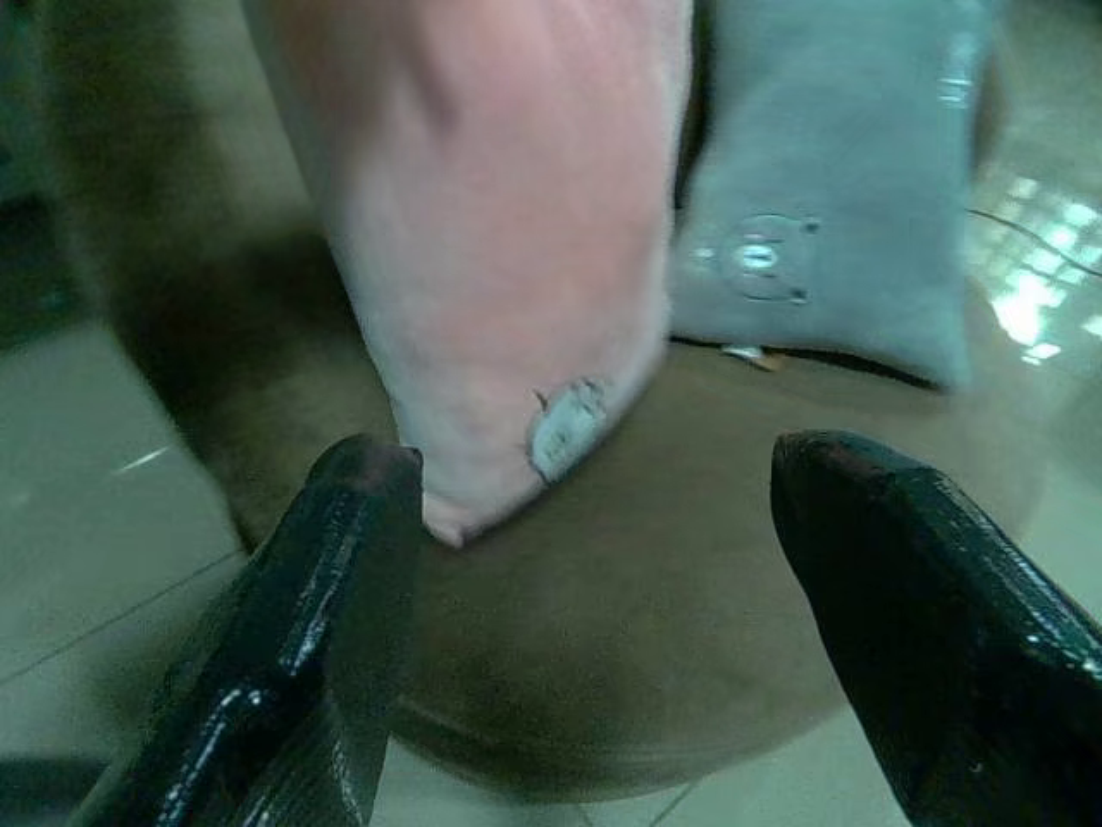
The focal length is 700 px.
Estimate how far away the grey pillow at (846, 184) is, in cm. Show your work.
Real size ≈ 21.6 cm
Edge pixels: (692, 171), (966, 194)
Size in the image = √((966 − 692)² + (194 − 171)²) = 275 px
Distance = focal length × real size / size in the image = 700 × 21.6 / 275 = 55.0 cm
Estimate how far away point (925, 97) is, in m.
0.544
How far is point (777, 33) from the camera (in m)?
0.568
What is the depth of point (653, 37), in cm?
33.5
